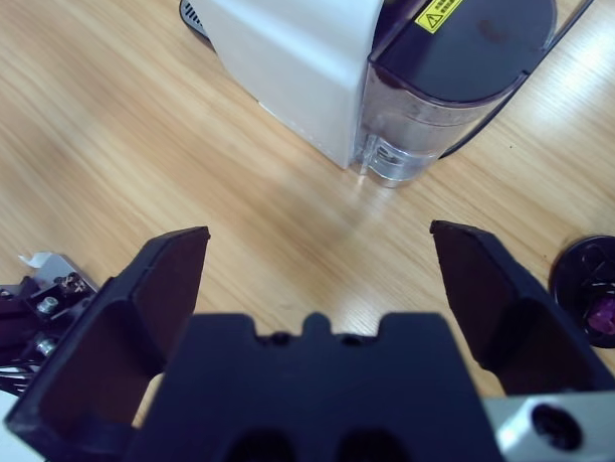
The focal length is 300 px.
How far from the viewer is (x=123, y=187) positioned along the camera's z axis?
0.34 metres

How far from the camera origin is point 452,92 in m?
0.15

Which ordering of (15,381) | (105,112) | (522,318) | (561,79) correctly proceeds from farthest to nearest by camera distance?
(105,112) > (561,79) > (15,381) > (522,318)

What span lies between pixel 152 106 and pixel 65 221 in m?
0.17

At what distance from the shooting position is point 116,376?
0.07 m

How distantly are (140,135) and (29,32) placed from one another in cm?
22.9

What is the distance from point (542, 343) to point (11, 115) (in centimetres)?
54.8

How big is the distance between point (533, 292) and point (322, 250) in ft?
0.80

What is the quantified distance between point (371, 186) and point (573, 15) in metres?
0.31

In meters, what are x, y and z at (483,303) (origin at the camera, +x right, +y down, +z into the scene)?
(0.054, 0.022, 0.089)

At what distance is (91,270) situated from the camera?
33.4 cm

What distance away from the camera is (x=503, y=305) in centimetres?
7.9

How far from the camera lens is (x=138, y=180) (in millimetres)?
344

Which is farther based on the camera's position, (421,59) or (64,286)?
(64,286)

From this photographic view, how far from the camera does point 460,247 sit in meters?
0.10

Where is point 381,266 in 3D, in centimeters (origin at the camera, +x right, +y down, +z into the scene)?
(7.7, 3.7, 30.7)

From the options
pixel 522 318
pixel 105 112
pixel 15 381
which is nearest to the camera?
pixel 522 318

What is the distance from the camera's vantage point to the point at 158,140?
1.146ft

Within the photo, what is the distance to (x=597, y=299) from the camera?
262 millimetres

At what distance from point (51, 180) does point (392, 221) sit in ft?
1.29

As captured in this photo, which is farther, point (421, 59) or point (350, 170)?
point (350, 170)

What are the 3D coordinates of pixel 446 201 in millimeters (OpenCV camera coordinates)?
(146, -31, 311)
